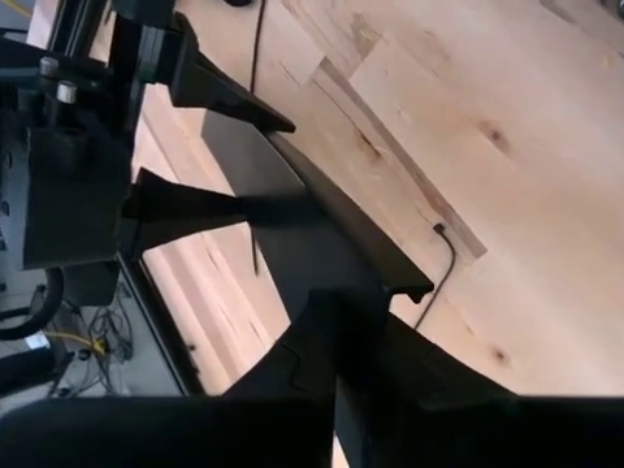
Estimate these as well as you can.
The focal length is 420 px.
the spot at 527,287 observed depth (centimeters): 26.3
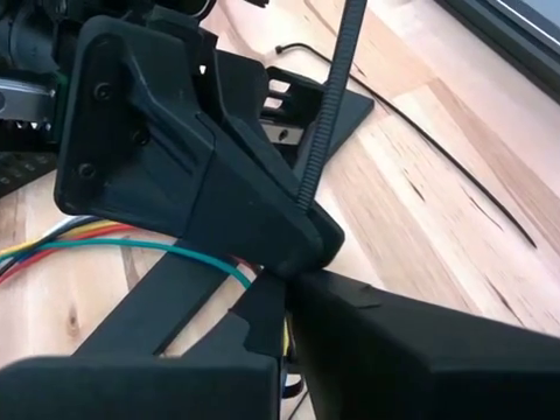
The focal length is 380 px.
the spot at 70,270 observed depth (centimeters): 30.7
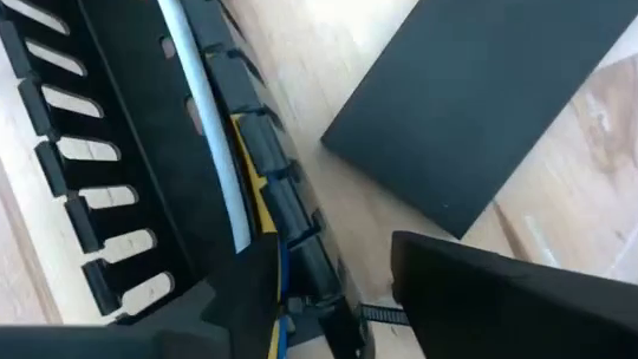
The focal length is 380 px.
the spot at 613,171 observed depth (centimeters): 11.4
